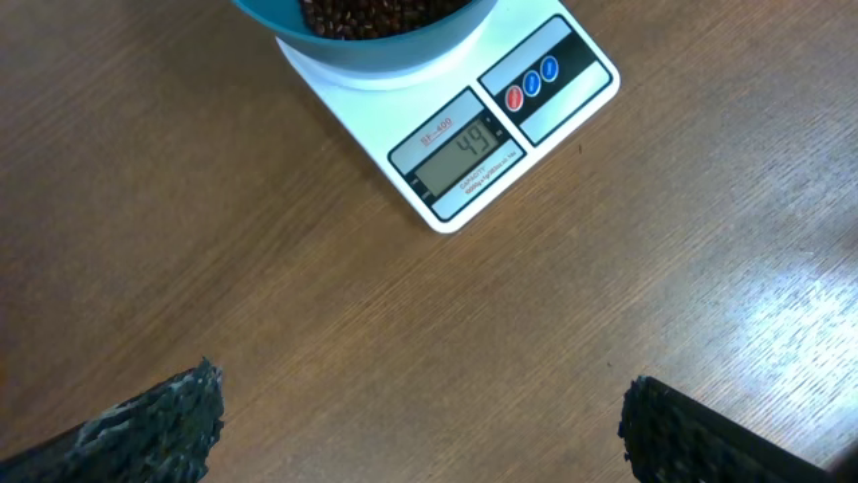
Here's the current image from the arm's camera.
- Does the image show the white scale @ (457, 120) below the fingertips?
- no
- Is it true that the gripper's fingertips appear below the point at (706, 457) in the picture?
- no
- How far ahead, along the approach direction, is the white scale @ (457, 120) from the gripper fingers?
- 202 mm
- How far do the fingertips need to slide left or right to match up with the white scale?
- right 17 mm
